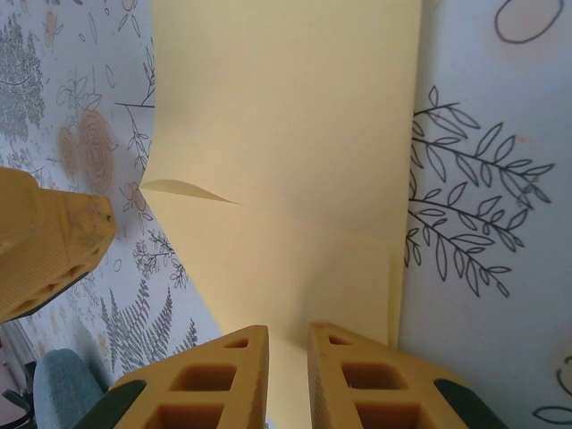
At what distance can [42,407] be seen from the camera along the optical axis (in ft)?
0.708

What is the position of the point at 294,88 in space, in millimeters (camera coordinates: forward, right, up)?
(85, 2, 30)

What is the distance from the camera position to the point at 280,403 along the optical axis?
0.109 m

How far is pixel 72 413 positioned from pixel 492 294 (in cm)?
24.0

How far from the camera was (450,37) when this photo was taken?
61 mm

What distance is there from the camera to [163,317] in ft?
0.511

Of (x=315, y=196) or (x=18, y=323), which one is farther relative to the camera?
(x=18, y=323)

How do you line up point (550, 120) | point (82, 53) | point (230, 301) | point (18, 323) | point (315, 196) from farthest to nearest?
point (18, 323) → point (82, 53) → point (230, 301) → point (315, 196) → point (550, 120)

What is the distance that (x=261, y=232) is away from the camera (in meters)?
0.101

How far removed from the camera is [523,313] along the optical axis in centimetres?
6.1

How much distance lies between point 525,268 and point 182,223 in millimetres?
105

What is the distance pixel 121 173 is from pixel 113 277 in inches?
2.42

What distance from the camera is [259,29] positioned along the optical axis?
0.089 meters

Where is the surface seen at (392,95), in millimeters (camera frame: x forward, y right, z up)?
(70, 21, 24)

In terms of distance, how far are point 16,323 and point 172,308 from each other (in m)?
0.424

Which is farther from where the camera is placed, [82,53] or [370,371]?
[82,53]

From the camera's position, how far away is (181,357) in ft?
0.239
